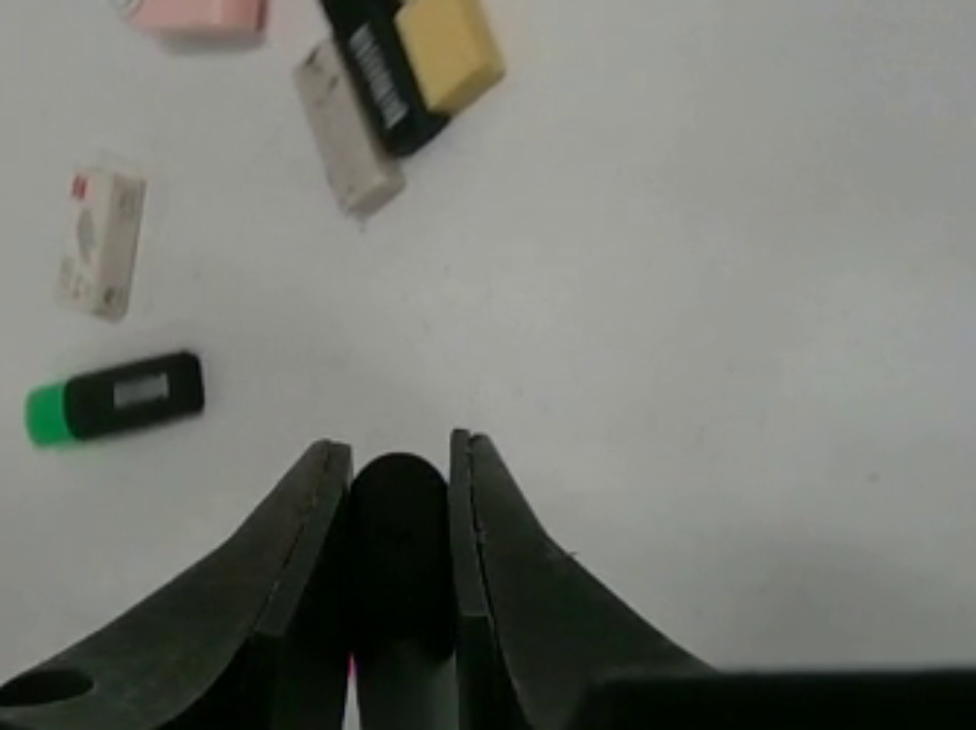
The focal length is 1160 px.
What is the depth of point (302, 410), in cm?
38.7
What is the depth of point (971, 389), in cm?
24.3
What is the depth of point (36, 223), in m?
0.506
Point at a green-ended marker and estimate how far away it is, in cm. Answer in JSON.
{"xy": [115, 395], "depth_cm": 43.6}
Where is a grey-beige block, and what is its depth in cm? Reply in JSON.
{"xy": [349, 132], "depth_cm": 35.3}
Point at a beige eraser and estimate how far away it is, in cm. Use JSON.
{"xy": [454, 42], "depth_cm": 32.3}
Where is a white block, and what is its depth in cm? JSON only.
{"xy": [100, 237], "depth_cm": 44.1}
